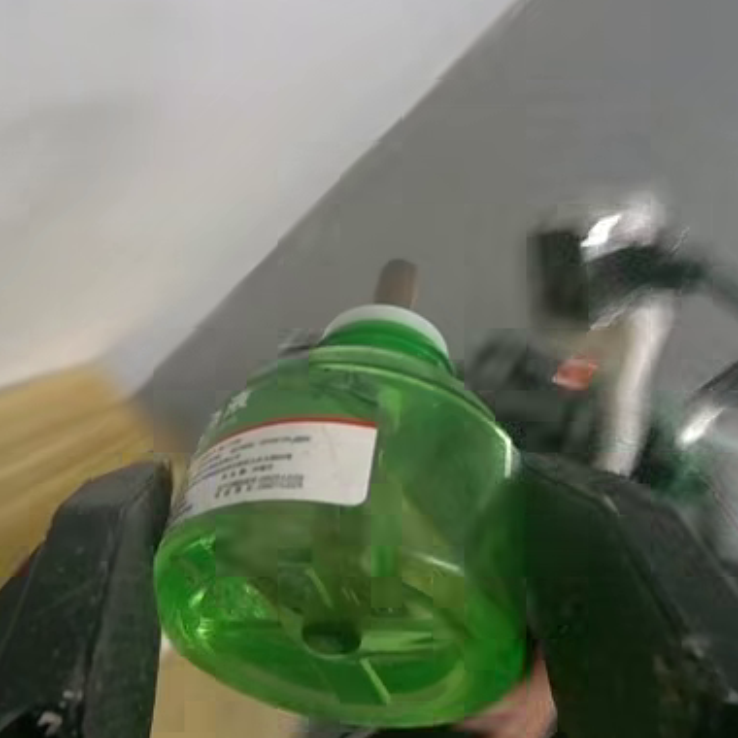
Is the sign of range_to(the green liquid bottle at pixel (340, 577)) minus range_to(the small white cap at pixel (369, 313)) positive or negative?
A. positive
B. negative
Answer: B
Scanning this photo from bottom to top, which of the green liquid bottle at pixel (340, 577) or the small white cap at pixel (369, 313) do you reach last?
A. the small white cap
B. the green liquid bottle
Answer: A
Assuming the small white cap at pixel (369, 313) and the green liquid bottle at pixel (340, 577) were identical in real size, which would cover more pixels, the small white cap at pixel (369, 313) or the green liquid bottle at pixel (340, 577)?
A. the small white cap
B. the green liquid bottle
Answer: B
